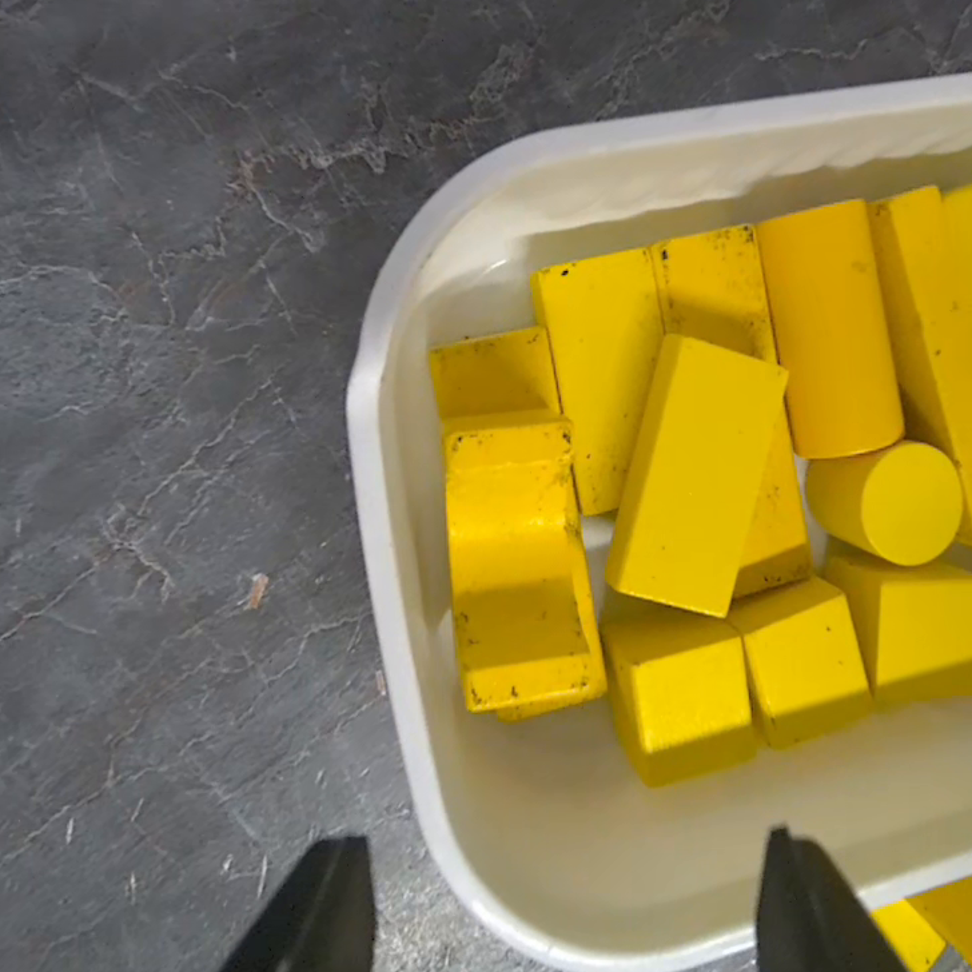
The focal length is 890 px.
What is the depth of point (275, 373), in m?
0.226
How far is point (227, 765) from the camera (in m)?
0.228
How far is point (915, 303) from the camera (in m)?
0.229
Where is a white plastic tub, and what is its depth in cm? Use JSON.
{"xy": [604, 871], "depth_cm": 20.2}
